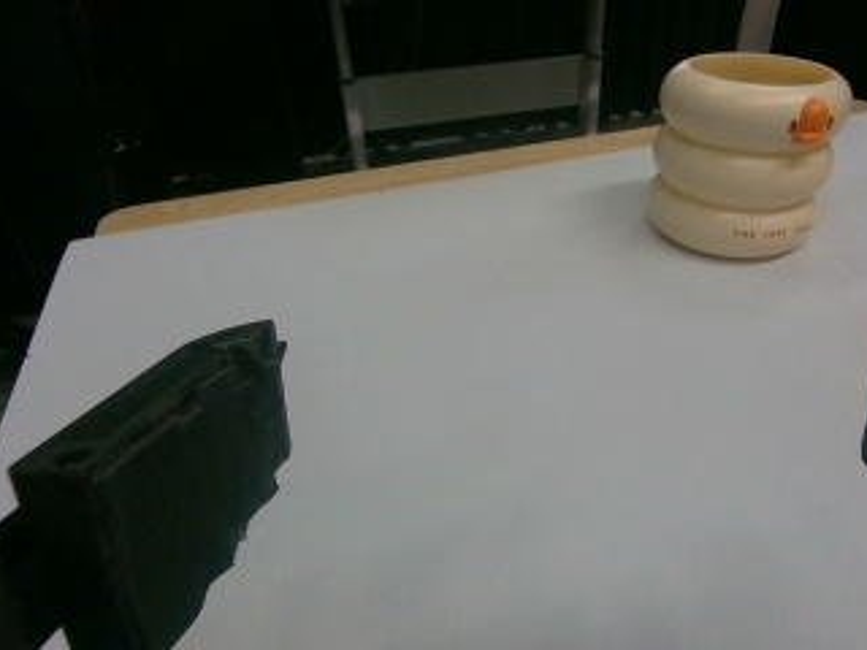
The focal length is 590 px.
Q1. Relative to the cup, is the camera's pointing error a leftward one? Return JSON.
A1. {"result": "yes"}

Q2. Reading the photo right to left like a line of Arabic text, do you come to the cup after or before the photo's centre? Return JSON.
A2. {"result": "before"}

